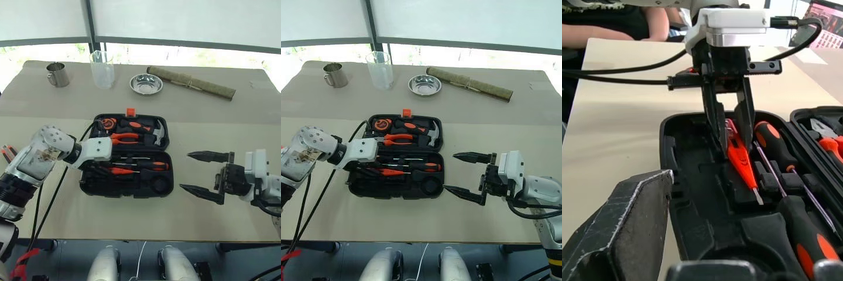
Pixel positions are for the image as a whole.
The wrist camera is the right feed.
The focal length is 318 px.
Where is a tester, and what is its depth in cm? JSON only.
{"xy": [741, 161], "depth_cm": 29.3}
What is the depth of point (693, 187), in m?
0.272
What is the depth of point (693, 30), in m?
0.287
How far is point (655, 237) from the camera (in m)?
0.083
